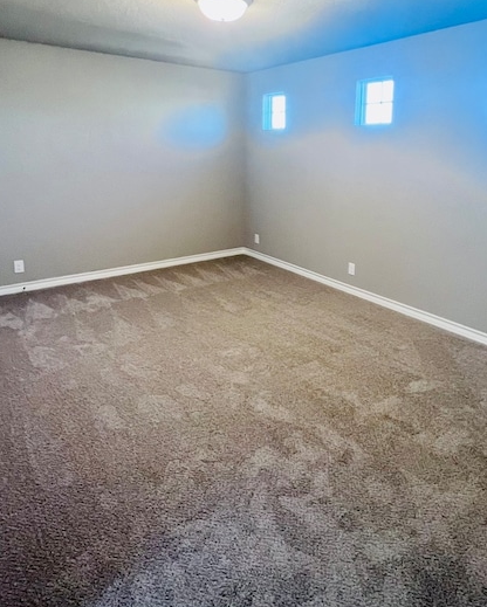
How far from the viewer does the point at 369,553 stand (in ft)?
5.47

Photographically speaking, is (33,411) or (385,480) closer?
(385,480)

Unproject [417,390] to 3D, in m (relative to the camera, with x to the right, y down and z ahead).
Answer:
(1.13, 0.55, 2.67)

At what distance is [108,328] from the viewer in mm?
3750

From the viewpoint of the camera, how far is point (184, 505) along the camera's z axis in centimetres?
195

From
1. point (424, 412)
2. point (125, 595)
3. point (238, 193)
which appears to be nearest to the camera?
point (125, 595)

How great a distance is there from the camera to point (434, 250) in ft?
11.6

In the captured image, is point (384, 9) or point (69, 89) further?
point (69, 89)

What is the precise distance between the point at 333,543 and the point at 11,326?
318 centimetres

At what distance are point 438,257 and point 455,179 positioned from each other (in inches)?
26.9

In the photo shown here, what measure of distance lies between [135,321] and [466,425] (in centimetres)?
275

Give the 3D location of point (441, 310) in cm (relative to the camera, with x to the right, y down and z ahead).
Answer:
(176, 5, 358)

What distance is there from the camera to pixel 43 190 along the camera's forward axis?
4.54m

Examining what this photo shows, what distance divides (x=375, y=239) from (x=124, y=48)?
10.5ft

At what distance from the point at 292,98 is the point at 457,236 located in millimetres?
2608

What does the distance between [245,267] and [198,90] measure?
2288 mm

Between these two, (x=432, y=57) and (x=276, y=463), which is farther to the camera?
(x=432, y=57)

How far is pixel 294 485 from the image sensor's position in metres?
2.01

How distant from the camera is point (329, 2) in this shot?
2.63 metres

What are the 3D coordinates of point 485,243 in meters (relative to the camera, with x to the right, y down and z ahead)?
(1.93, -0.48, 3.14)

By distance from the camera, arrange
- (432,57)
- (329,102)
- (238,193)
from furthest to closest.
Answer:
(238,193), (329,102), (432,57)

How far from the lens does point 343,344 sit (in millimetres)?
3336

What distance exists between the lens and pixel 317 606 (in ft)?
4.92
